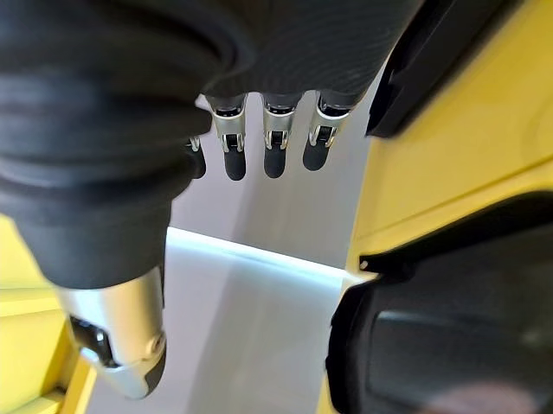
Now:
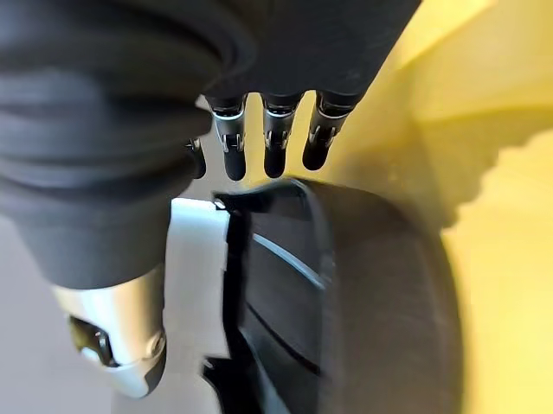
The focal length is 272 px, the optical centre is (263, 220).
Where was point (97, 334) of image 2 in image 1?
on the gripper
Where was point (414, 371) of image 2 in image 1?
out of view
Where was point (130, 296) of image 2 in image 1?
on the gripper
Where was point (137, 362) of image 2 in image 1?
on the gripper
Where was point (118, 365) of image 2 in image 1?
on the gripper
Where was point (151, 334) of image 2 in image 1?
on the gripper
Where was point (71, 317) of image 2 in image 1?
on the gripper
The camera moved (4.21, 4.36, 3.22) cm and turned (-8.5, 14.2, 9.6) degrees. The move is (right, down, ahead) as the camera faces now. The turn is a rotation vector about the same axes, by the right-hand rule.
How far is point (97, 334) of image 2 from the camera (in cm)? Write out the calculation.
Same point in image 1: it moves with the camera, so can't triangulate
Depth ≈ 6.8 cm
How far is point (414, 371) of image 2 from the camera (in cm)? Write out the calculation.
Same point in image 1: out of view, so can't triangulate
Depth ≈ 8.8 cm
